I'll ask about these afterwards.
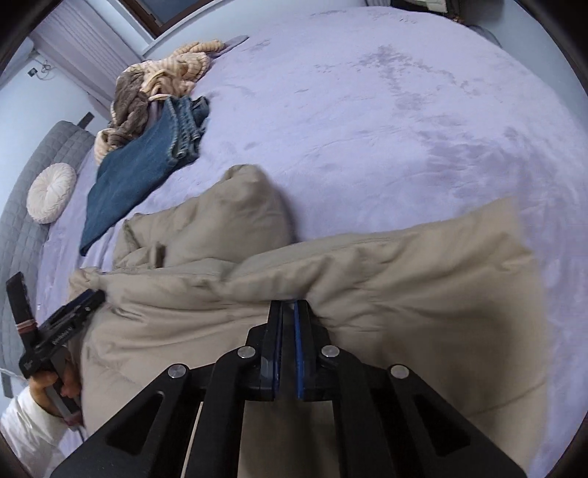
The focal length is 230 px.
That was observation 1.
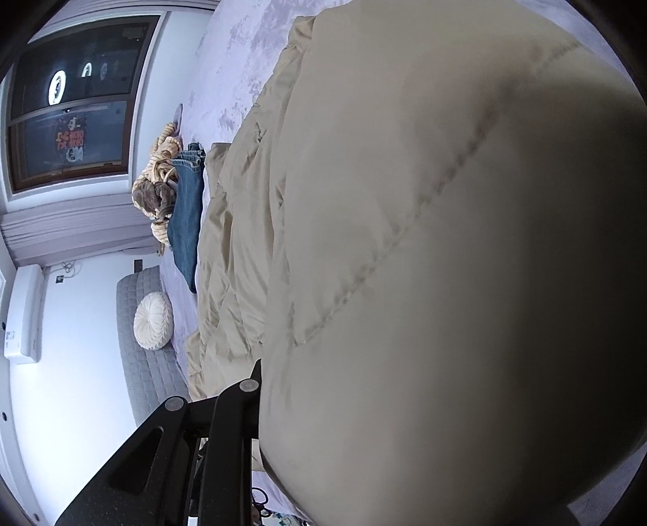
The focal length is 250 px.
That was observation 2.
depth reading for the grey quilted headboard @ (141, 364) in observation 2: 1.248 meters
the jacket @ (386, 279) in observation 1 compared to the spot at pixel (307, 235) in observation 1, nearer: The jacket @ (386, 279) in observation 1
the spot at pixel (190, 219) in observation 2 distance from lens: 0.634 meters
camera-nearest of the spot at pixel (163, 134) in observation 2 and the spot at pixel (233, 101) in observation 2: The spot at pixel (233, 101) in observation 2
